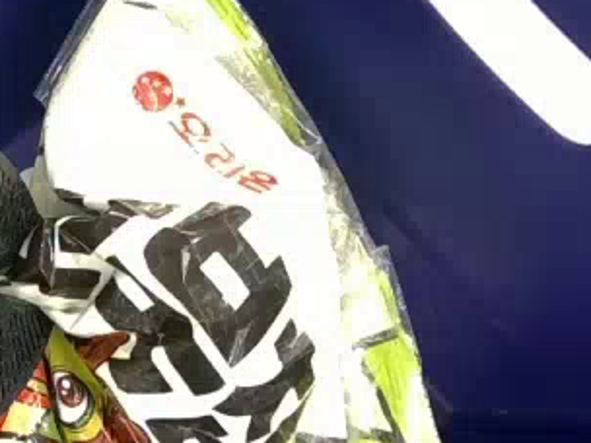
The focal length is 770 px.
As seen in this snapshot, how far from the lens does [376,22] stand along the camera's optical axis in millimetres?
254

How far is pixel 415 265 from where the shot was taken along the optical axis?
341 mm

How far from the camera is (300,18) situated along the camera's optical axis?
28.2cm

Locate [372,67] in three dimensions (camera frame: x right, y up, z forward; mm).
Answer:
(27, 53, 270)

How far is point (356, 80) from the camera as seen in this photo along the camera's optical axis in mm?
282

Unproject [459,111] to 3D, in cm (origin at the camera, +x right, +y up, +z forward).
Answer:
(5.3, 3.6, 25.2)

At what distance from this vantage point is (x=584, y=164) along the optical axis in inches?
8.97

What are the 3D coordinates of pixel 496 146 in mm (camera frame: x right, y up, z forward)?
(65, 24, 251)

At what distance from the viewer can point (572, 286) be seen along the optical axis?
27.1 centimetres

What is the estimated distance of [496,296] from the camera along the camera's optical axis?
1.018 ft

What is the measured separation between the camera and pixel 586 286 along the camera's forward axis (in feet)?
0.872

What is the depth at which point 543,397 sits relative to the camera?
0.334m
